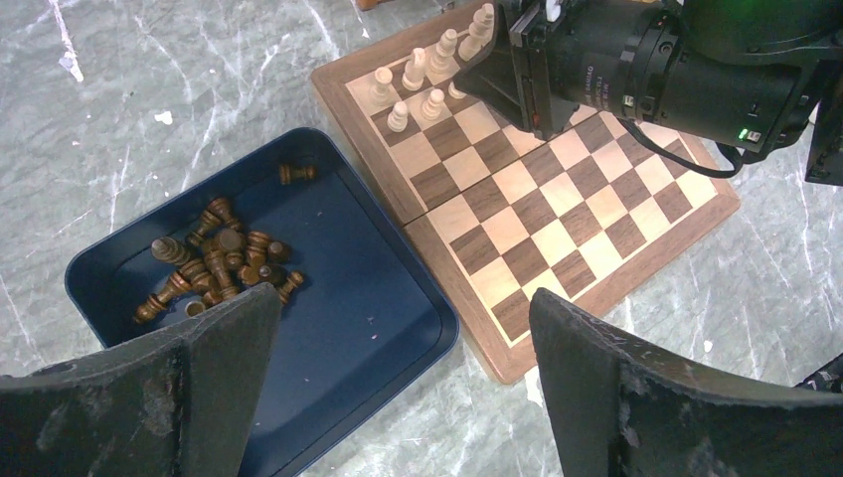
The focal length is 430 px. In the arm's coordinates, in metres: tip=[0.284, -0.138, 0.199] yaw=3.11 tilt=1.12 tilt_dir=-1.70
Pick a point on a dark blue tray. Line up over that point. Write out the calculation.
Dark blue tray: pixel (367, 330)
Going straight down, the gripper lands at: (363, 317)
Gap right in the image ~ 0.003 m
Gap up in the image ~ -0.010 m
Image right, in the arm's axes = (cos(yaw), sin(yaw)) = (cos(3.11), sin(3.11)) = (-1.000, 0.032)
Image up, in the arm's axes = (-sin(yaw), cos(yaw)) = (-0.032, -1.000)
Move = gap right * image right + gap up * image up = 0.003 * (-1.000, 0.032) + (-0.010) * (-0.032, -1.000) = (-0.003, 0.010) m
New position = tip + move = (0.284, -0.138) + (-0.003, 0.010) = (0.281, -0.128) m
Distance to move = sqrt((-0.003)**2 + 0.010**2) = 0.010 m
Already lined up (within 0.02 m)? 0.010 < 0.02, so yes
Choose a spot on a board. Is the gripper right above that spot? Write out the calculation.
Board: pixel (566, 214)
Going straight down, the gripper lands at: (363, 317)
Gap right in the image ~ 0.162 m
Gap up in the image ~ 0.086 m
Image right, in the arm's axes = (cos(yaw), sin(yaw)) = (cos(3.11), sin(3.11)) = (-1.000, 0.032)
Image up, in the arm's axes = (-sin(yaw), cos(yaw)) = (-0.032, -1.000)
Move = gap right * image right + gap up * image up = 0.162 * (-1.000, 0.032) + 0.086 * (-0.032, -1.000) = (-0.165, -0.081) m
New position = tip + move = (0.284, -0.138) + (-0.165, -0.081) = (0.119, -0.219) m
Distance to move = sqrt((-0.165)**2 + (-0.081)**2) = 0.184 m
Lined up (within 0.02 m)? 0.184 >= 0.02, so no
